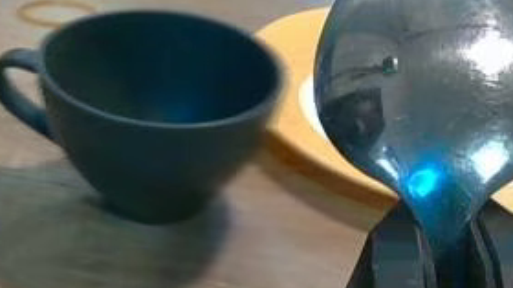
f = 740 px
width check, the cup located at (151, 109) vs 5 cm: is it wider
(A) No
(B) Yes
B

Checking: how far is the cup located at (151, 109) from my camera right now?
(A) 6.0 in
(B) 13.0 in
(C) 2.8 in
B

